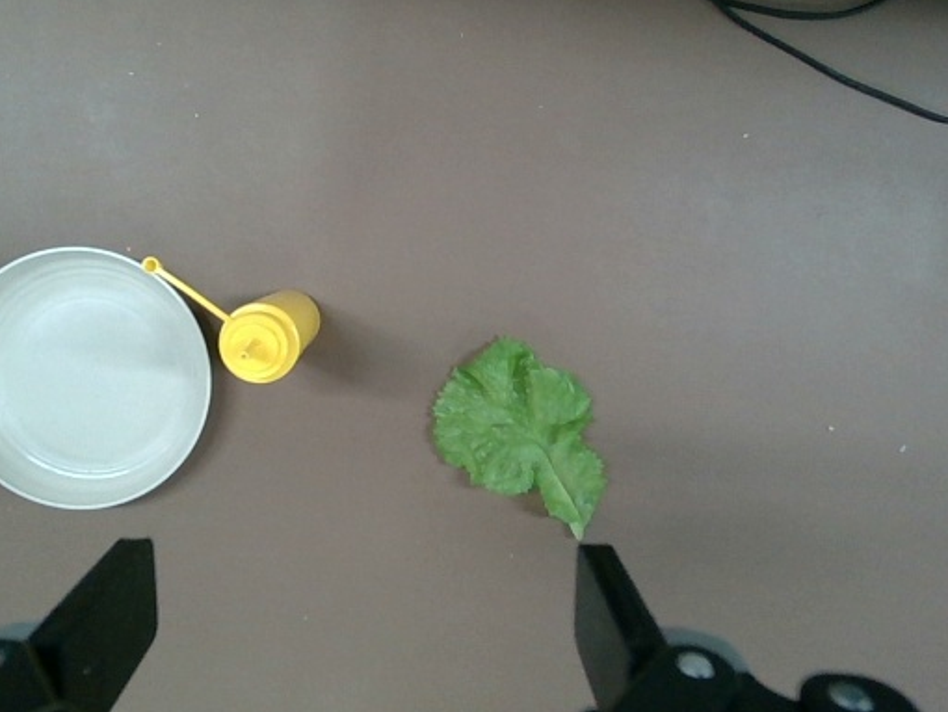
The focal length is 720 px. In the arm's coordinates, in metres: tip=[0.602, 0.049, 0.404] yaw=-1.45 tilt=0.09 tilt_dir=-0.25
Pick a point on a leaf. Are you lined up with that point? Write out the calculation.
Leaf: at (512, 415)
Where the gripper would land: (383, 359)
Gap right in the image: about 0.100 m
Gap up in the image: about -0.045 m
Image right, in the arm's axes = (cos(yaw), sin(yaw)) = (cos(-1.45), sin(-1.45)) = (0.121, -0.993)
Image up, in the arm's axes = (-sin(yaw), cos(yaw)) = (0.993, 0.121)
Move = gap right * image right + gap up * image up = 0.100 * (0.121, -0.993) + (-0.045) * (0.993, 0.121) = (-0.033, -0.105) m
Goal = tip + move = (0.602, 0.049) + (-0.033, -0.105) = (0.569, -0.056) m
Length of the move = sqrt((-0.033)^2 + (-0.105)^2) = 0.110 m
Lined up (within 0.02 m)? 0.110 >= 0.02, so no
